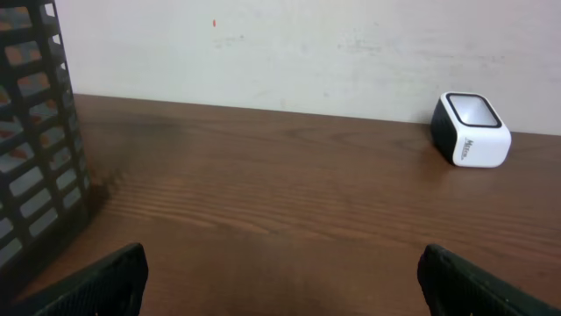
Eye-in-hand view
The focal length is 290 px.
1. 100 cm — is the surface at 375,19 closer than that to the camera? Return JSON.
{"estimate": true}
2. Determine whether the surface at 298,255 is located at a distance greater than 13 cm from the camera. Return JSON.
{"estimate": true}
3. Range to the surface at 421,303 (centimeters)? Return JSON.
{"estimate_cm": 26.0}
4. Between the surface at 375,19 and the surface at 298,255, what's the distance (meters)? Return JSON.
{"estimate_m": 0.416}
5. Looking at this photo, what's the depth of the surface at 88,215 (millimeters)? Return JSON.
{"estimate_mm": 325}
